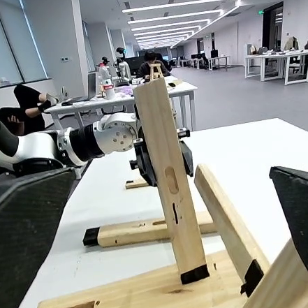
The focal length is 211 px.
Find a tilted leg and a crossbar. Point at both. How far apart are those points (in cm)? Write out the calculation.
Tilted leg: at (167, 187), depth ~ 23.9 cm
Crossbar: at (226, 223), depth ~ 18.6 cm
Difference across the image ~ 5.7 cm
Depth difference = 23.9 - 18.6 = 5.3 cm
Total distance = sqrt(difference across the image**2 + depth difference**2) = sqrt(5.7**2 + 5.3**2) = 7.8 cm
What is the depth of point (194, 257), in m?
0.258
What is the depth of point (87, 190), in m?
0.537
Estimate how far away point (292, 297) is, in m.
0.111
